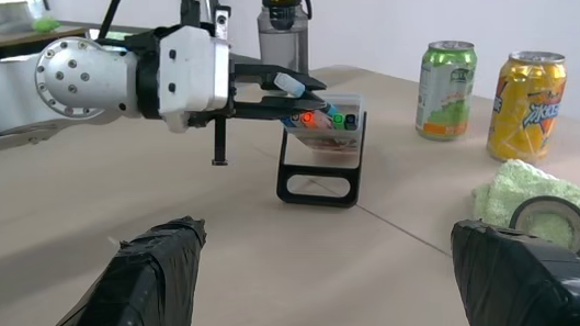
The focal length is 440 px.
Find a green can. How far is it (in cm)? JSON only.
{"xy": [448, 62], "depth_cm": 48.0}
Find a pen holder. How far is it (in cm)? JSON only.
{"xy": [320, 147], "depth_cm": 43.1}
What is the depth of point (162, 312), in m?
0.073
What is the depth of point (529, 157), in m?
0.441
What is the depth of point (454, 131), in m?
0.506
